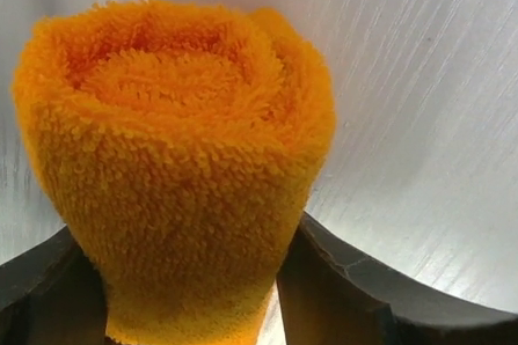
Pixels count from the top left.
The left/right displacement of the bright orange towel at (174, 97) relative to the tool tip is 3 mm to the left.
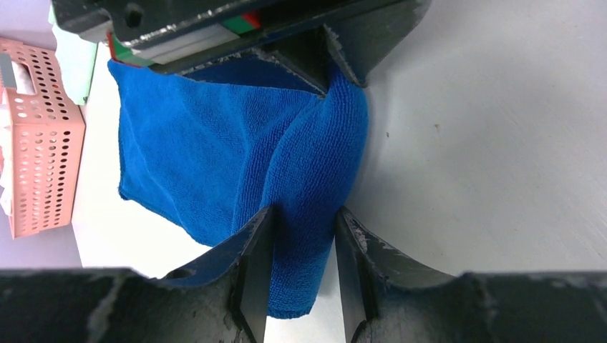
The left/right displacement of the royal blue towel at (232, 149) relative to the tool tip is 45 mm to the left.
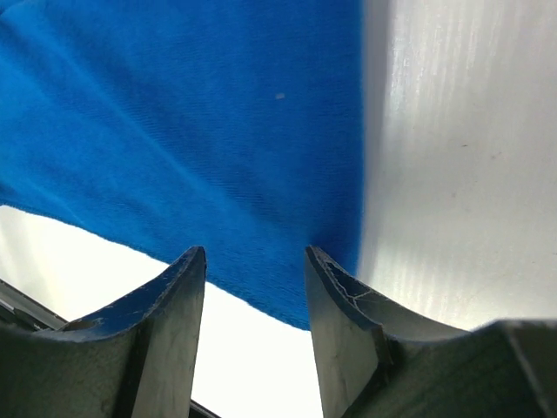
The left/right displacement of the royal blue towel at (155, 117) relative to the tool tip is 48 mm to the left.
